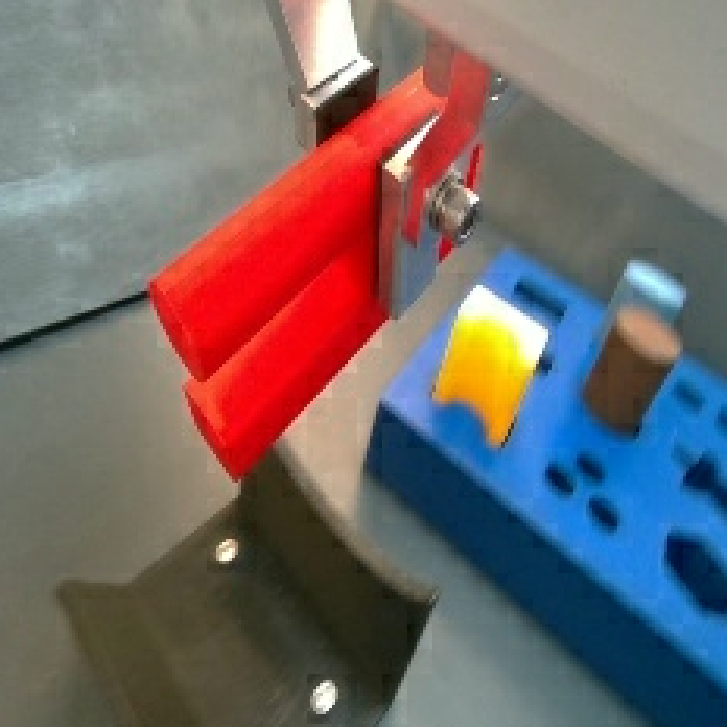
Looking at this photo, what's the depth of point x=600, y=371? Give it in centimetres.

Depth: 33.1 centimetres.

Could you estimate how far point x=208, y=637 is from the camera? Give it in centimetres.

Around 23.6 centimetres.

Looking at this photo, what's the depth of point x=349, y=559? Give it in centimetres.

22.8 centimetres.

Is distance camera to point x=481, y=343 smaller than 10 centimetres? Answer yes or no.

No.

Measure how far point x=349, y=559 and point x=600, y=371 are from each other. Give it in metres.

roughly 0.205 metres

